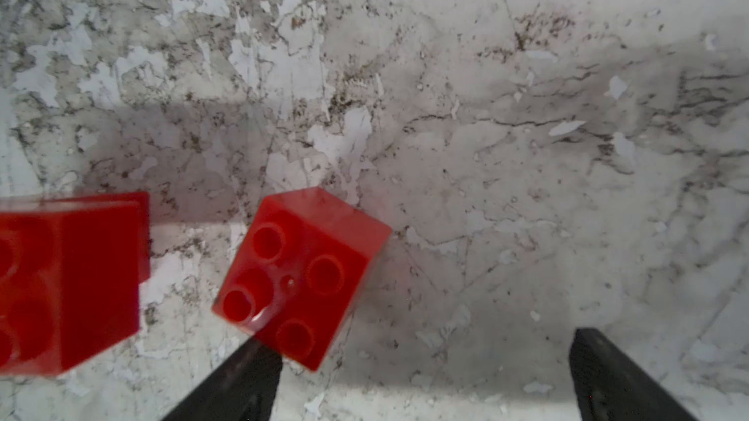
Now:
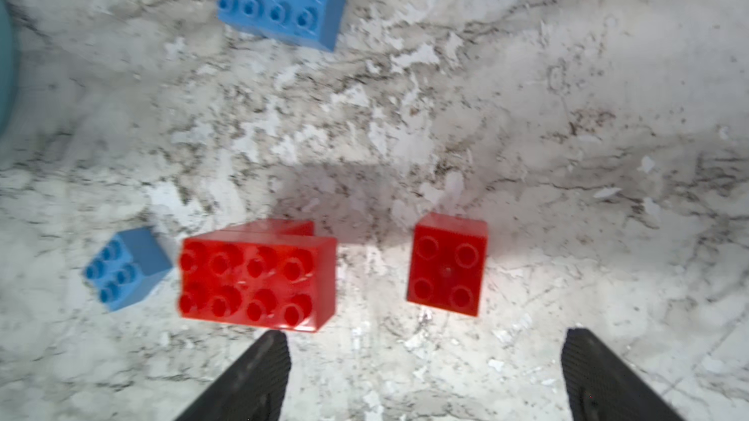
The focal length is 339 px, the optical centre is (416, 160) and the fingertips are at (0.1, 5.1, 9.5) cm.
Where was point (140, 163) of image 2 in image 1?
out of view
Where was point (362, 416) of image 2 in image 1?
out of view
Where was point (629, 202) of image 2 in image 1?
[595, 140]
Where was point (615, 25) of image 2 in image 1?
out of view
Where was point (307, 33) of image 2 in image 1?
out of view
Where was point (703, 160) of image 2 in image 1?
[686, 80]
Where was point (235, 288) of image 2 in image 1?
out of view
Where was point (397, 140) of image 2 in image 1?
[272, 65]
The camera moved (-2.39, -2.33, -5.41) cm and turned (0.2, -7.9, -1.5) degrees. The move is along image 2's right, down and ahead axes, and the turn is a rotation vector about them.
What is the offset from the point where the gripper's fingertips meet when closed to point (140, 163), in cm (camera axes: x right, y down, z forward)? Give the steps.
In image 1: out of view, so can't triangulate
Estimated depth ≈ 21.8 cm
Right of the camera ≈ -17.9 cm
Down from the camera ≈ 0.2 cm
From the fingertips = (right, down, depth) - fingertips = (-17.9, 0.2, 21.8) - (0.1, 5.1, 9.5) = (-18.0, -4.9, 12.3) cm
Between the fingers? no
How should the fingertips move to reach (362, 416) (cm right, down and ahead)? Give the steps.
In image 1: out of view, so can't triangulate
Estimated depth ≈ 18.7 cm
Right of the camera ≈ -3.0 cm
Down from the camera ≈ 13.2 cm
From the fingertips = (right, down, depth) - fingertips = (-3.0, 13.2, 18.7) - (0.1, 5.1, 9.5) = (-3.1, 8.1, 9.2) cm
Between the fingers? no
